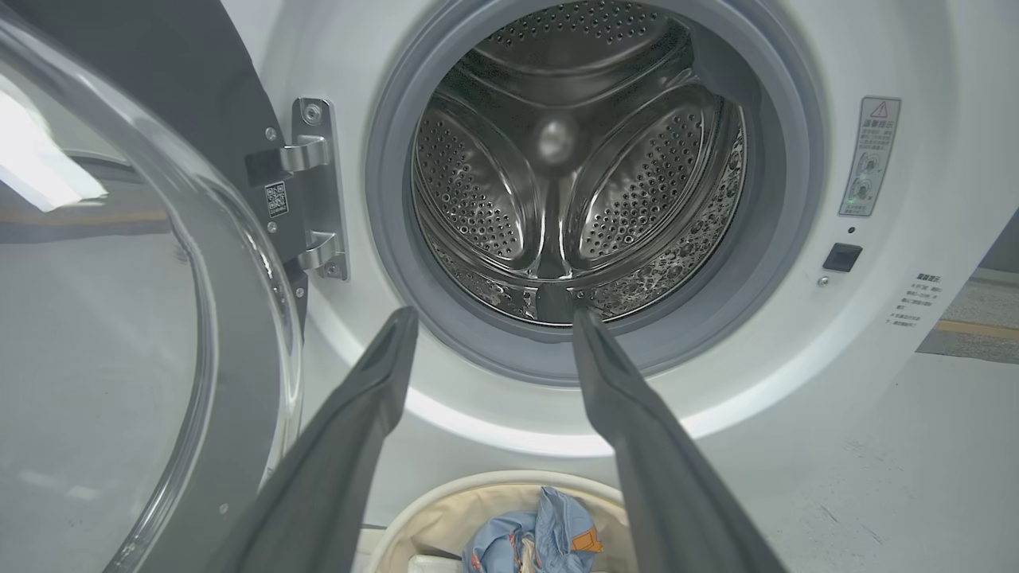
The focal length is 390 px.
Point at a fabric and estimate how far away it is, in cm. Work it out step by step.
Pixel: (557, 528)
Endpoints: (478, 530), (595, 530)
Size in the image = 595 − 478 = 117 px
Physical size ≈ 12.1 cm
Distance = focal length × physical size / size in the image = 390 × 12.1 / 117 = 40.3 cm
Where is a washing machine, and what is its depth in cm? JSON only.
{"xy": [759, 249], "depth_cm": 29.7}
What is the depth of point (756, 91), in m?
0.253
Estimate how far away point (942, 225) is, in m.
0.253
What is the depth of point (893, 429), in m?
0.788
